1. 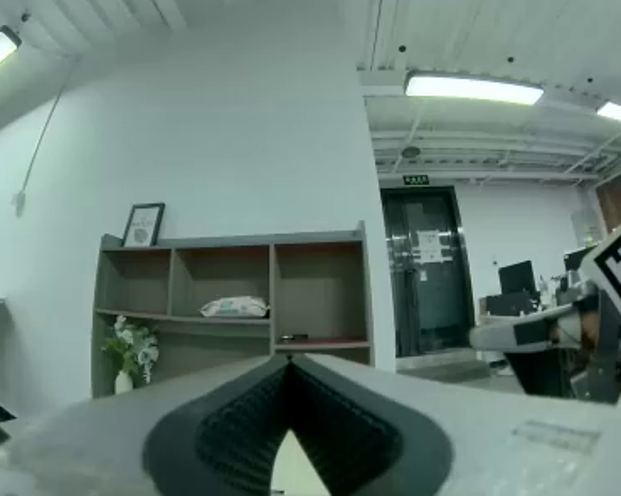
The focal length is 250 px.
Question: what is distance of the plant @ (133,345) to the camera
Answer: About 0.64 metres

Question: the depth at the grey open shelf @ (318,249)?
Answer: About 0.77 metres

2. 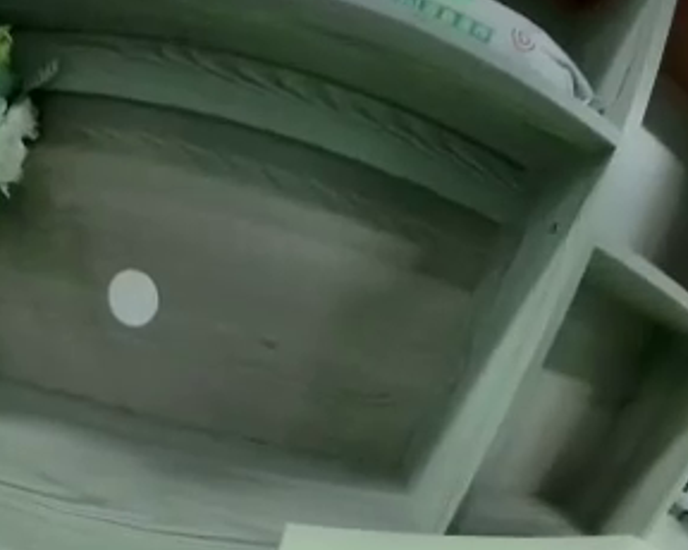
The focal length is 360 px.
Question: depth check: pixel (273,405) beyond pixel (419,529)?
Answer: Yes

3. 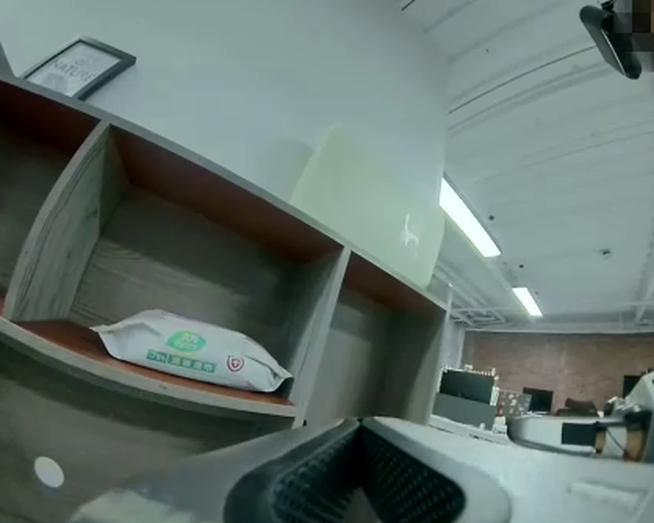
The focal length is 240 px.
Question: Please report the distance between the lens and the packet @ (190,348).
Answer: About 0.21 metres

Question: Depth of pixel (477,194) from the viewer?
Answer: About 2.01 metres

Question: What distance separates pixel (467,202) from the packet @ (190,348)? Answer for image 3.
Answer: About 1.99 metres

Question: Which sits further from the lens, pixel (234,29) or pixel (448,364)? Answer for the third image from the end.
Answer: Pixel (448,364)

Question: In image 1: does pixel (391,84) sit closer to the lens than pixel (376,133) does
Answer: Yes

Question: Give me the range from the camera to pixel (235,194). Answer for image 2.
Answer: About 0.31 metres

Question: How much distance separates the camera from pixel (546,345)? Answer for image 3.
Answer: About 3.27 metres

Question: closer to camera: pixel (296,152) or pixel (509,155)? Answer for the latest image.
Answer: Pixel (296,152)

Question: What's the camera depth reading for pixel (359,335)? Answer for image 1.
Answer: About 0.75 metres

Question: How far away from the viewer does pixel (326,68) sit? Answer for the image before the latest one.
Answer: About 0.27 metres

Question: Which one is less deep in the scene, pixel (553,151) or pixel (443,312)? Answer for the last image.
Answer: Pixel (443,312)

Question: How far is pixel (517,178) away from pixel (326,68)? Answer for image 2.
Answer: About 0.18 metres

